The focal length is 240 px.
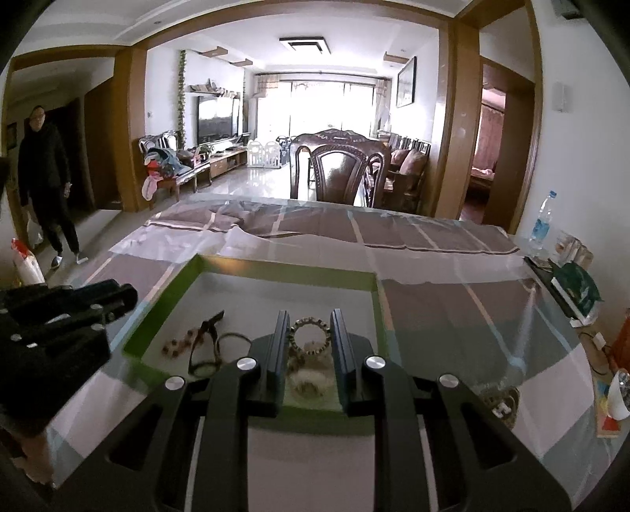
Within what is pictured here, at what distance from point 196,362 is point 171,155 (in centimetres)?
306.0

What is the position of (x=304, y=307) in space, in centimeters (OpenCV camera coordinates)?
(-1.0, 7.5, 35.2)

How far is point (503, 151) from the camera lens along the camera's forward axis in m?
2.146

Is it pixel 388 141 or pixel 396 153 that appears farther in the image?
pixel 388 141

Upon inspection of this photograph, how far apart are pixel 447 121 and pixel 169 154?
3.060 meters

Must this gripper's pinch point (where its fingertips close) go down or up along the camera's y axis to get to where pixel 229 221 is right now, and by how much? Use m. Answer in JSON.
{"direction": "up", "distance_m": 0.124}

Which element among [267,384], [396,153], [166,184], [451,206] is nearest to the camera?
[267,384]

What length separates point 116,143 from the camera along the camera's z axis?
2.055 meters

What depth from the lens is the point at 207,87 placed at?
316.2 cm

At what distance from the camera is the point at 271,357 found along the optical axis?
0.086 m

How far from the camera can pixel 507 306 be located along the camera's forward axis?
36.3 cm

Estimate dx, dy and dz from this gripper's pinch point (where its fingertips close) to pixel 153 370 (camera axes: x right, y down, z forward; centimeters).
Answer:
(-14.8, 7.0, 4.3)

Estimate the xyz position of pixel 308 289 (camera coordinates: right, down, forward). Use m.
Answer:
(-0.004, 0.049, 0.346)

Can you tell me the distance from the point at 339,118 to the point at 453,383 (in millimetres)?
5772

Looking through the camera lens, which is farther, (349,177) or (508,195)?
(508,195)

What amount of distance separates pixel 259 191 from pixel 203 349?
10.414 ft

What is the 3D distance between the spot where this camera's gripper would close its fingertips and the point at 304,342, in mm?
184

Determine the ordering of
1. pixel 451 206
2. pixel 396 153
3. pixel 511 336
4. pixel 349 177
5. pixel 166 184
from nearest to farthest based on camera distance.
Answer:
1. pixel 511 336
2. pixel 349 177
3. pixel 451 206
4. pixel 166 184
5. pixel 396 153

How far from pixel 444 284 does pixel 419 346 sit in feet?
0.591

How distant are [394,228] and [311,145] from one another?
565 mm

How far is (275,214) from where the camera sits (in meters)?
0.655

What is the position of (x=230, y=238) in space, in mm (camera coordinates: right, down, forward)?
(-177, -37, 514)

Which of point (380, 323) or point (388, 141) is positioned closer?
point (380, 323)

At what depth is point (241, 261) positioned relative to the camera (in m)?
0.339

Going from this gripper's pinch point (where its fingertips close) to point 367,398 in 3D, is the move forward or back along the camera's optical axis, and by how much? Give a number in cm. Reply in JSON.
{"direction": "back", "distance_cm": 6.3}

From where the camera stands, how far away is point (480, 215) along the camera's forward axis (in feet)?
9.826

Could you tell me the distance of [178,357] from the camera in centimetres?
25.6
